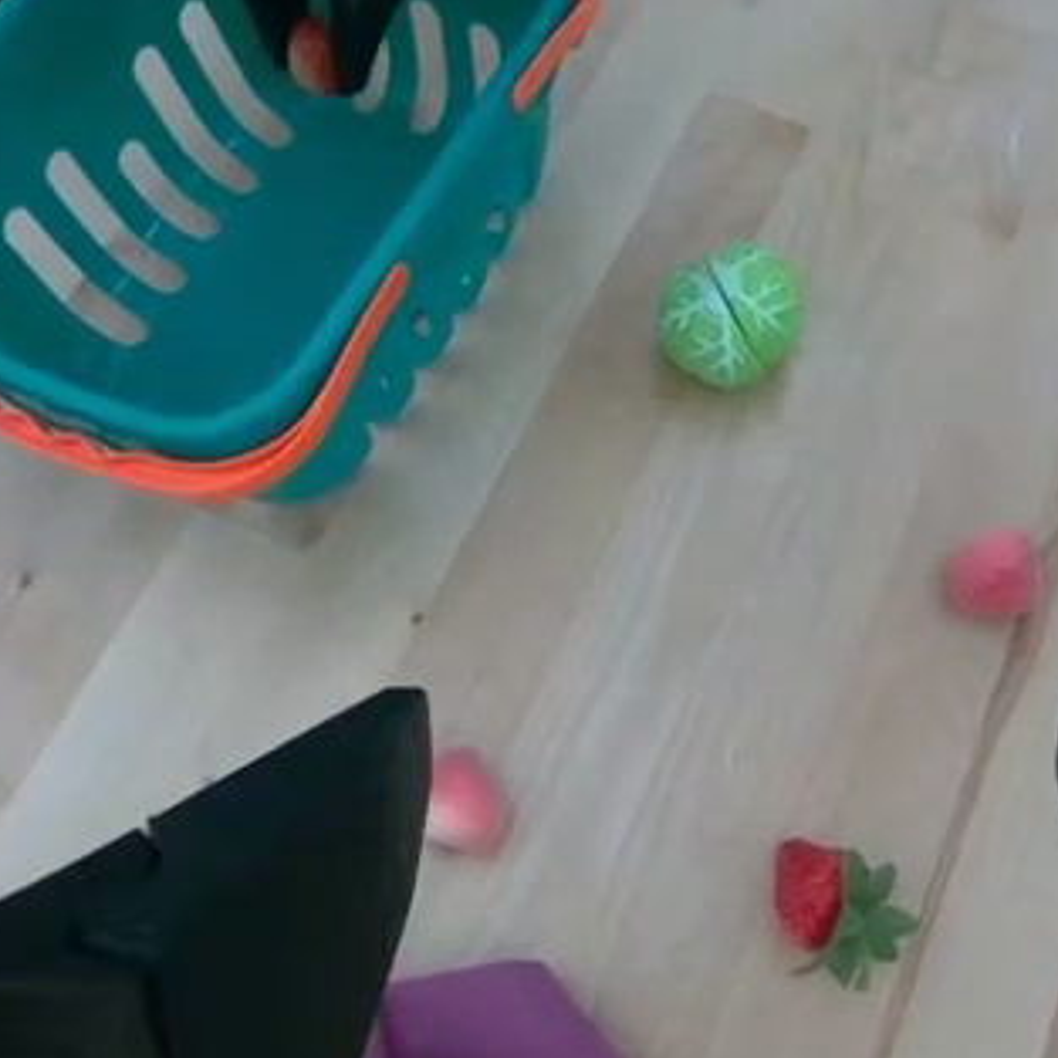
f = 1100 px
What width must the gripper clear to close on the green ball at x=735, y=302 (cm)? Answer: 5.3 cm.
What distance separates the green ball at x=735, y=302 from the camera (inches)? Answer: 14.8 in.
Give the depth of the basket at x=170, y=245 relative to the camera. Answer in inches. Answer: 16.7 in.
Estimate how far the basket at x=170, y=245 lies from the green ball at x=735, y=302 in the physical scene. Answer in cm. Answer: 22.5 cm.
